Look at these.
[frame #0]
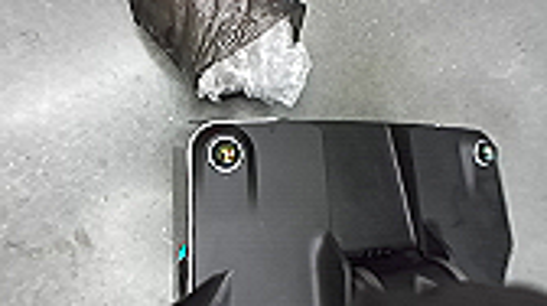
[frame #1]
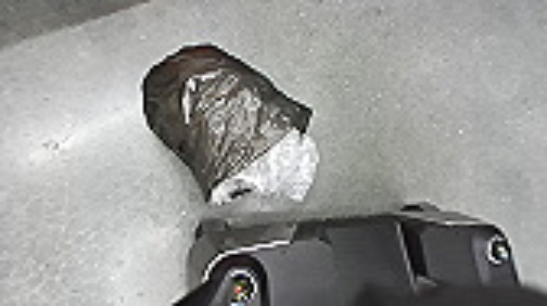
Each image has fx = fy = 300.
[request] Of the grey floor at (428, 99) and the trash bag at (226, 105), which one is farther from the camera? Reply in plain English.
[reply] It would be the grey floor.
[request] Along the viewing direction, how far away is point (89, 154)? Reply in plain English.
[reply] About 69.4 cm from the camera.
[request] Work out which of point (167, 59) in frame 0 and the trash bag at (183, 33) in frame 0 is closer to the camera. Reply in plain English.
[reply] The trash bag at (183, 33) in frame 0 is nearer.
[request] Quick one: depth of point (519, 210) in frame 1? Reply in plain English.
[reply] Roughly 107.3 cm from the viewpoint.
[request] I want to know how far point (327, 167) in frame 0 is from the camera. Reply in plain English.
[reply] Close to 55.5 cm.
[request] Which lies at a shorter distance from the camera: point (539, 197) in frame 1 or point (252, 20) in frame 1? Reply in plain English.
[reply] Point (252, 20) in frame 1 is nearer.
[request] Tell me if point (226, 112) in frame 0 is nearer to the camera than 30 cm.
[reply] no
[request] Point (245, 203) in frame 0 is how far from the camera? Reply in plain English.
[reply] About 45.7 cm.
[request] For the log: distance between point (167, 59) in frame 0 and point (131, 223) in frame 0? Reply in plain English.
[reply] It comes to 39.7 cm.
